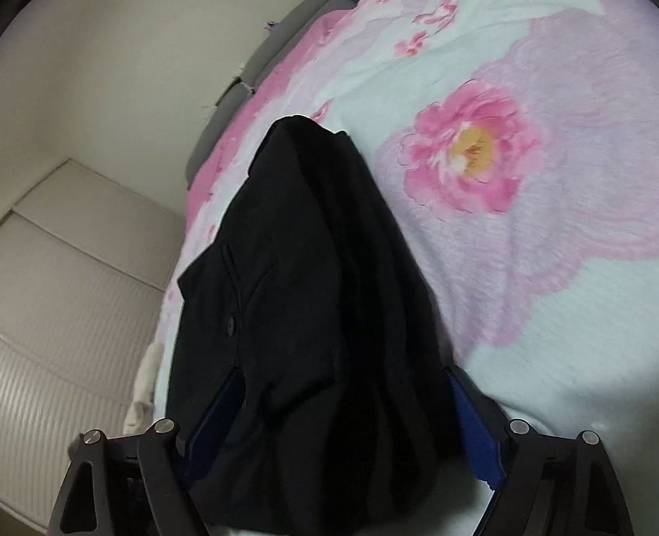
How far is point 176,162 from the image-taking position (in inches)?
83.84

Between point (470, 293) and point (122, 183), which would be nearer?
point (470, 293)

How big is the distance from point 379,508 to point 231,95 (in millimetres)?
2214

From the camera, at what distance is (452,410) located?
0.080m

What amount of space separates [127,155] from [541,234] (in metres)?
2.924

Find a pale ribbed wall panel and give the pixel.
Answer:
(51, 317)

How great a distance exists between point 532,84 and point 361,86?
19.5 centimetres

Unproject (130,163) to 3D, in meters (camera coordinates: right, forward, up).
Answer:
(-1.867, 2.029, 1.017)

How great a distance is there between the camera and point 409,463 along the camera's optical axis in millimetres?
71

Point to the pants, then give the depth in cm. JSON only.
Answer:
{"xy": [316, 304], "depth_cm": 10.7}

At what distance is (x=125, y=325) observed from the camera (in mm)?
1475

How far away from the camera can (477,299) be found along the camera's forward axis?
0.087 m

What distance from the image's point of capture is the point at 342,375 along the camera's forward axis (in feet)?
0.287

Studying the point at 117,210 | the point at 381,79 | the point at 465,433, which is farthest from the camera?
the point at 117,210

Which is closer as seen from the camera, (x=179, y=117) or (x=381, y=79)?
(x=381, y=79)

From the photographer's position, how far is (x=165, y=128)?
190.1 centimetres

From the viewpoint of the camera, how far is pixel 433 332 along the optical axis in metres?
0.097

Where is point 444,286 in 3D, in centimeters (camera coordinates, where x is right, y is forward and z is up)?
(4.3, 10.0, -0.7)

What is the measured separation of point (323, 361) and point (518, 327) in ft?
0.219
